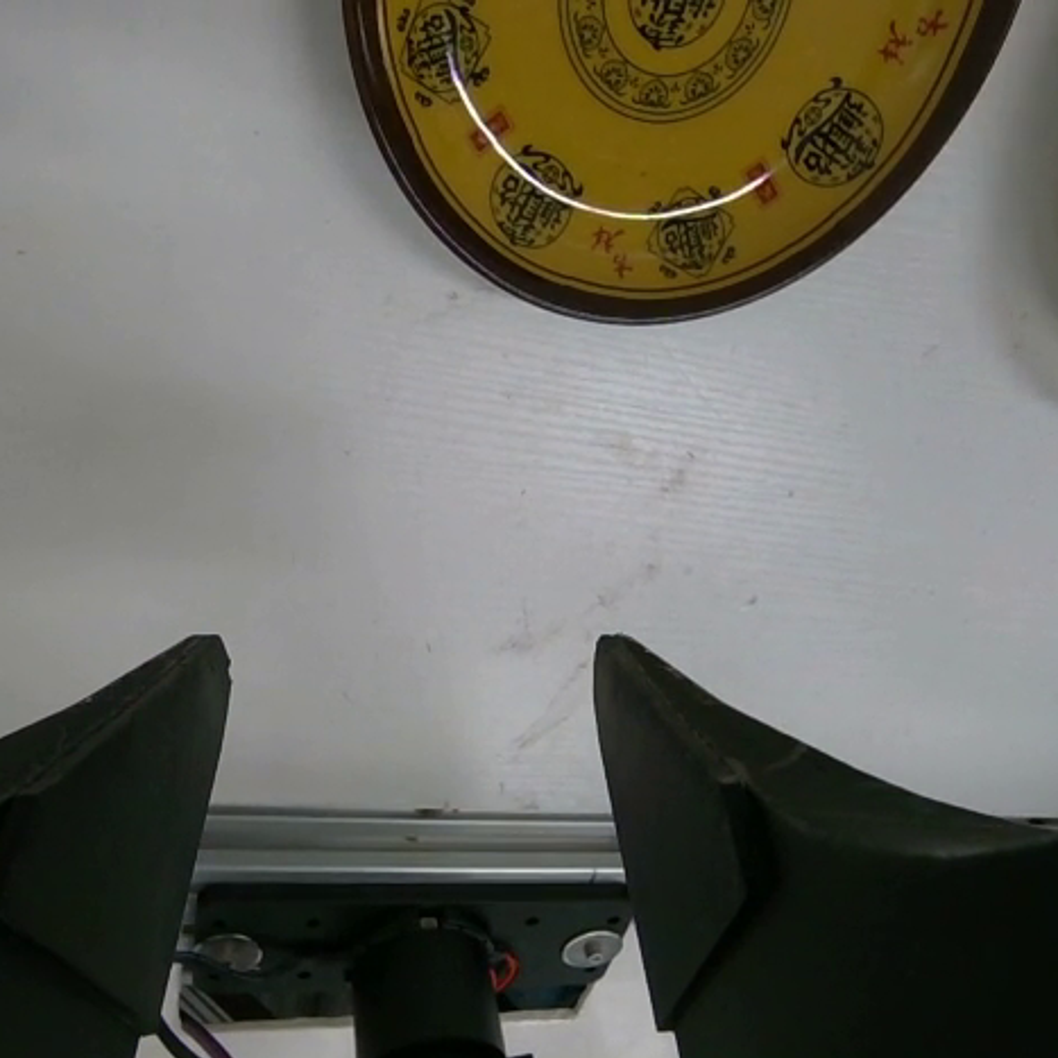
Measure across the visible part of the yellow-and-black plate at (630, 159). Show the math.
Physical span ≈ 13.1 cm
Edge pixels: (388, 160), (929, 160)
Span in the image = 929 - 388 = 541 px
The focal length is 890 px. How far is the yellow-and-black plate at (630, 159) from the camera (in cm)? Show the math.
Depth = focal length * physical span / span in the image = 890 * 13.1 / 541 = 21.6 cm
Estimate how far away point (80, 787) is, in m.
0.09
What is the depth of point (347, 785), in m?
0.35
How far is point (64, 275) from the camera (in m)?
0.22
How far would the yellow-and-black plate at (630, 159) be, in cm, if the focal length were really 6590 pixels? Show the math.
Depth = focal length * physical span / span in the image = 6590 * 13.1 / 541 = 159.6 cm
